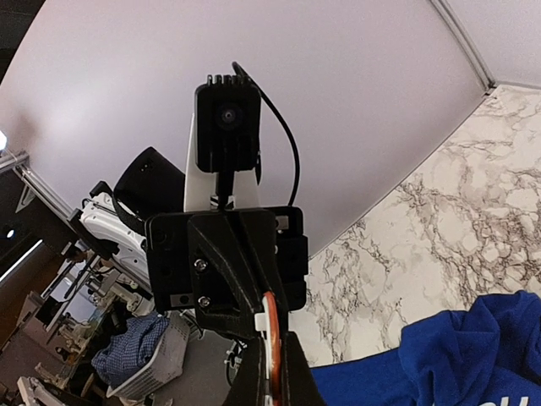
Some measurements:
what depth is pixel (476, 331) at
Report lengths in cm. Roughly 16.9 cm from the viewpoint.
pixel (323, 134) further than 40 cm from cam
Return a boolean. true
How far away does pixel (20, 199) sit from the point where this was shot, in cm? About 330.2 cm.
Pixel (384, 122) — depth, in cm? It's 60.2 cm away.
